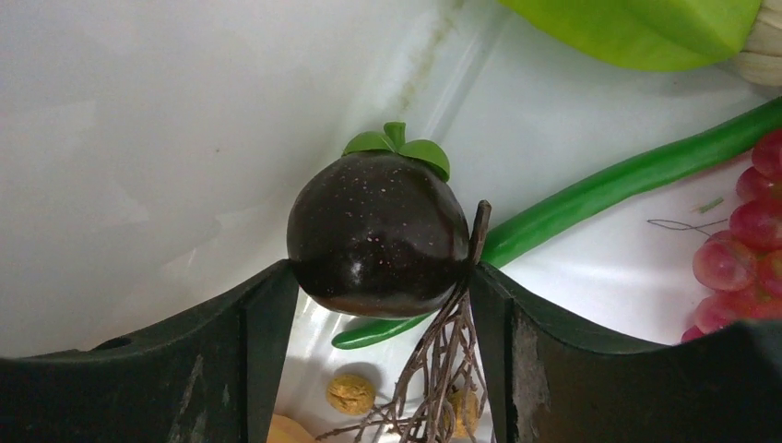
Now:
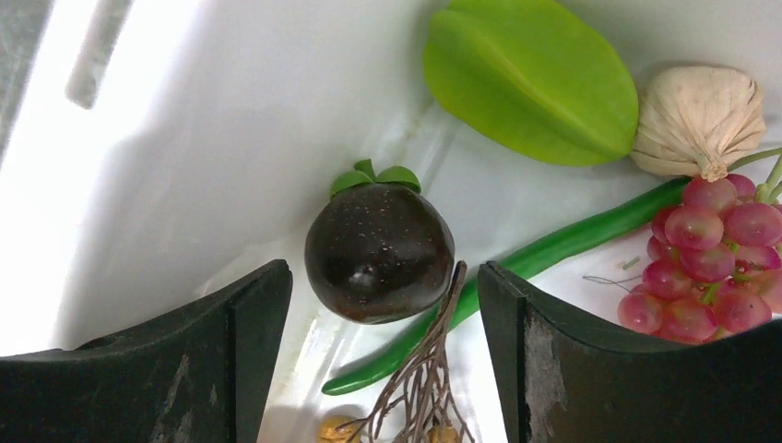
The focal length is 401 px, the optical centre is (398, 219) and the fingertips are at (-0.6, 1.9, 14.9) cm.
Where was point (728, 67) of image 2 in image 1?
out of view
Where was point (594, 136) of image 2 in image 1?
[702, 16]
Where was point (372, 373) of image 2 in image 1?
[389, 326]
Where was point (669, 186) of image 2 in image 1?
[777, 105]
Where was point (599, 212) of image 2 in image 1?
[679, 139]
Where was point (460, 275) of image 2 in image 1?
[484, 217]
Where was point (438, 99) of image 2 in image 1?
out of view
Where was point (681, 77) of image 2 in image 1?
out of view
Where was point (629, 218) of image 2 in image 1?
[722, 145]
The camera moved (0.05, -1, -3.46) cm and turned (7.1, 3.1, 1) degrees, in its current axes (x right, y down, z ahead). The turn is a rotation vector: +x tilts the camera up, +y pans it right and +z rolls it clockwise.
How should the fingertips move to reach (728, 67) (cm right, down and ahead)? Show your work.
In image 1: out of view, so can't triangulate
Depth by eye ~ 15.3 cm
Right of the camera ~ 12.8 cm
Down from the camera ~ -5.9 cm
Offset = (right, down, depth) - fingertips = (12.8, -5.9, 15.3) - (-0.6, 1.9, 14.9) = (13.4, -7.8, 0.4) cm
If I closed now, would that point be between the fingertips? no
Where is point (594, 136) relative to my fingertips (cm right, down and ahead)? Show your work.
In image 1: (702, 16)
Lens distortion: small
Corrected for the turn = (702, 16) rotated by (-7.1, -3.1, -1) degrees = (652, 77)
Disparity in y = 77 - 136 = -59 px
Pixels from centre = 77 - 219 = -142 px
Depth = (focal length * move down - pixels from centre * move ahead) / disparity = (401 * (-1) - (-142) * (-3.46)) / (-59) = (-401 - 491.32) / (-59) = -892.32 / (-59) = 15.1 cm
Right of the camera = (x - centre x) * depth / focal length = (594 - 398) * 15.1 / 401 = 7.4 cm
Down from the camera = (y - centre y) * depth / focal length = (136 - 219) * 15.1 / 401 = -3.1 cm
Offset = (right, down, depth) - fingertips = (7.4, -3.1, 15.1) - (-0.6, 1.9, 14.9) = (8.0, -5.0, 0.2) cm
If I closed now, would that point be between the fingertips? no
